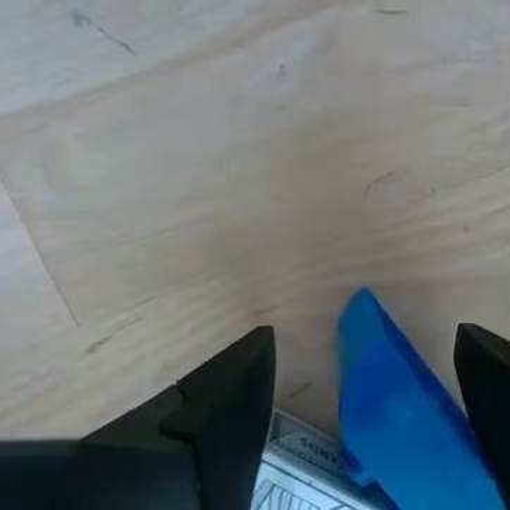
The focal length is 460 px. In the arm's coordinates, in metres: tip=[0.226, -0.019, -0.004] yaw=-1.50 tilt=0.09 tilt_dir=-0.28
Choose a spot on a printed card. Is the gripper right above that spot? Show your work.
Printed card: at (305, 456)
Going straight down, the gripper lands at: (362, 339)
Error right in the picture ≈ -0.014 m
Error up in the picture ≈ -0.031 m
Picture right, in the arm's axes = (cos(yaw), sin(yaw)) = (cos(-1.50), sin(-1.50)) = (0.071, -0.997)
Picture up, in the arm's axes = (-sin(yaw), cos(yaw)) = (0.997, 0.071)
Move = error right · picture right + error up · picture up = -0.014 · (0.071, -0.997) + (-0.031) · (0.997, 0.071) = (-0.032, 0.012) m
New position = tip + move = (0.226, -0.019) + (-0.032, 0.012) = (0.194, -0.007) m
Length of the move = √((-0.032)² + 0.012²) = 0.034 m
Lined up (within 0.02 m)? 0.034 ≥ 0.02, so no
